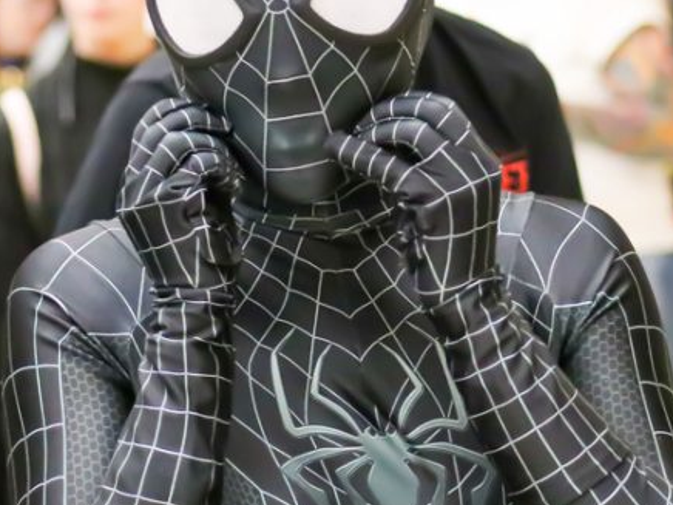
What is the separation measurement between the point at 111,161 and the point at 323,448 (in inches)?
34.5

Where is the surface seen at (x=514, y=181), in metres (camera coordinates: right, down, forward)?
(0.16, -0.07, 2.36)

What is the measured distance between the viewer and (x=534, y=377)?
1546 millimetres

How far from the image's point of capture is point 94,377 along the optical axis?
1.62m

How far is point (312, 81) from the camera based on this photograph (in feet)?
5.13

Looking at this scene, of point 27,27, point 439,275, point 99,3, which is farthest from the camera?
point 27,27

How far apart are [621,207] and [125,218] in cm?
278

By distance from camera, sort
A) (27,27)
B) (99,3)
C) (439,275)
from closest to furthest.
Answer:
(439,275) < (99,3) < (27,27)

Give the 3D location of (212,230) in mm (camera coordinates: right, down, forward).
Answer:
(-75, -13, 1555)

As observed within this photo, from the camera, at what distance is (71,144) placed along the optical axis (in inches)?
146

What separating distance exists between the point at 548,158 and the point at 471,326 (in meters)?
0.85

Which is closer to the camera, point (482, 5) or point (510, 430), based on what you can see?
point (510, 430)

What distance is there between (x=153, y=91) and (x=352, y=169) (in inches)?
34.9

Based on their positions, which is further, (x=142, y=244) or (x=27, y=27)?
(x=27, y=27)

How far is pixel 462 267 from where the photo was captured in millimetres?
1539

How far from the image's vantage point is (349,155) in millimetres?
1546

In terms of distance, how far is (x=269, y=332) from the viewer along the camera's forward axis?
163cm

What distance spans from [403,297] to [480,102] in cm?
76

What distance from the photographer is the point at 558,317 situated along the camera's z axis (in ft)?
5.37

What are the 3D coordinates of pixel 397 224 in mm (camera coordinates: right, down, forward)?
(38, -17, 1601)

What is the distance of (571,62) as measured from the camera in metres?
4.19

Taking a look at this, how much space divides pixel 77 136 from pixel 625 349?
7.06ft

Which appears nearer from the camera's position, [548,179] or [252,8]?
[252,8]
